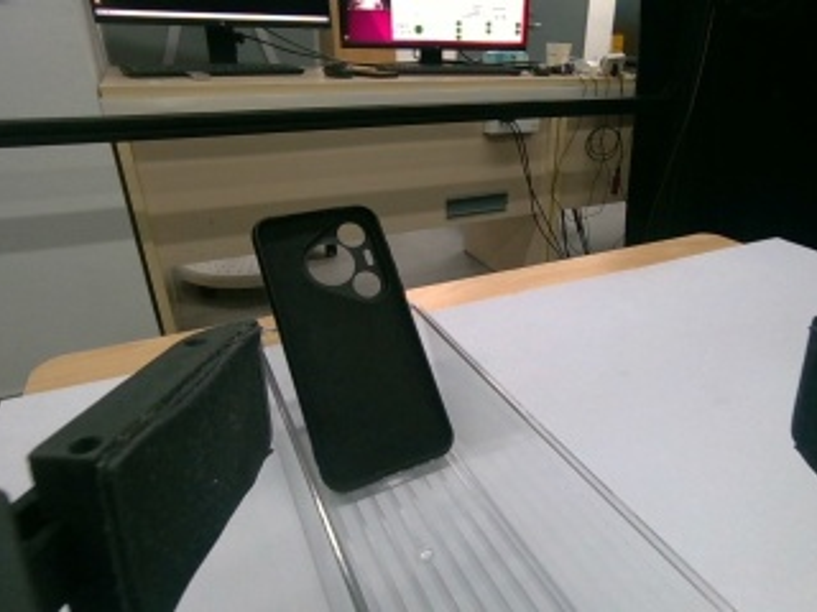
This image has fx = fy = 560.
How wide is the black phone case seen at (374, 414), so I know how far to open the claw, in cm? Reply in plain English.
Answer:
It's about 7.7 cm across.
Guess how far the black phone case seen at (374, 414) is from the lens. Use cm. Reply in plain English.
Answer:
About 31.8 cm.
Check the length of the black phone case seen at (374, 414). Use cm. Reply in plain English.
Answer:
close to 16.3 cm
